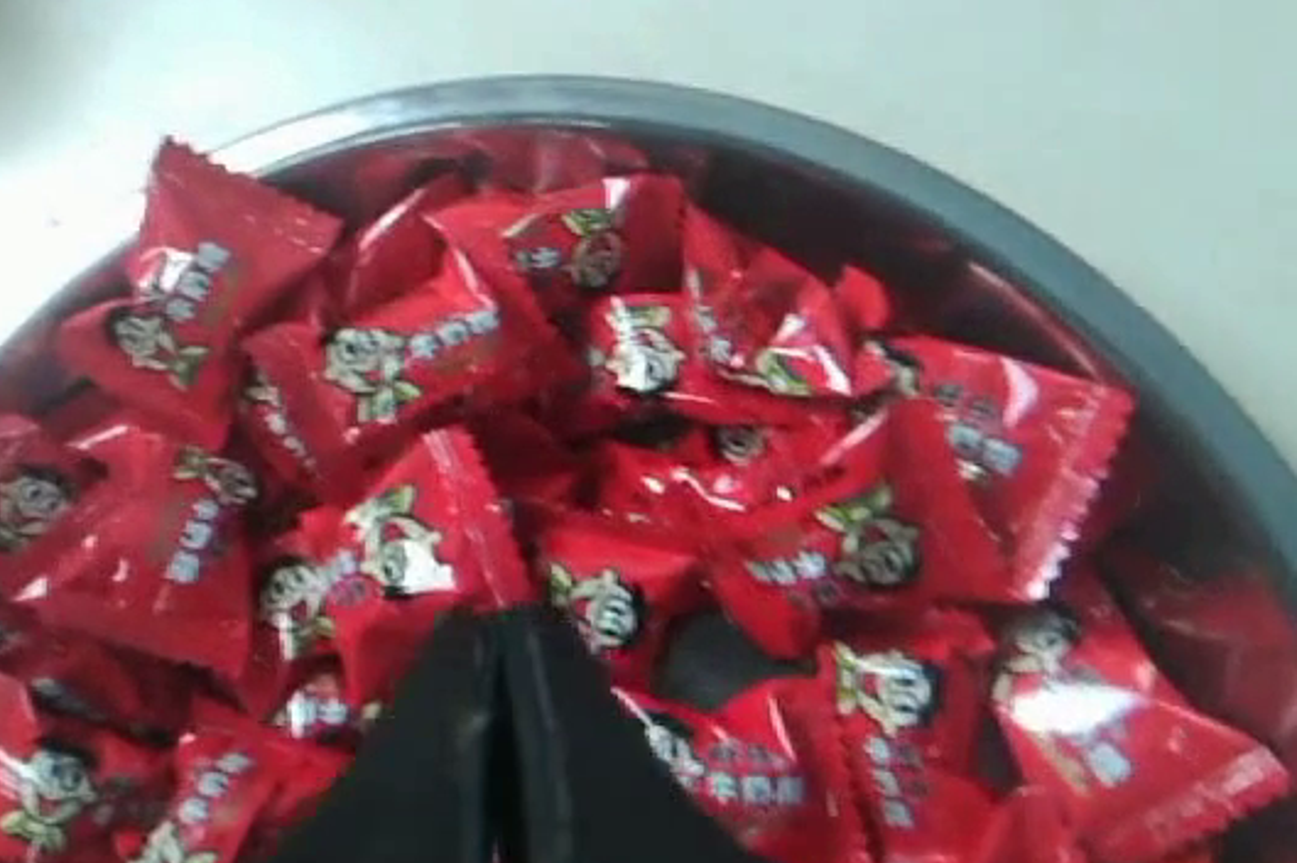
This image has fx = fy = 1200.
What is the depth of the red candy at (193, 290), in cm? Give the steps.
Actual size ~ 4.2 cm
Edge pixels: (132, 402), (254, 182)
Apparent size = sqrt((254 - 132)**2 + (402 - 182)**2) = 252 px
Depth = focal length * actual size / apparent size = 1200 * 4.2 / 252 = 20.0 cm
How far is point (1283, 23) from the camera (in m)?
0.204
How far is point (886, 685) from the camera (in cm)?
17.1
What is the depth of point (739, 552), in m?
0.175
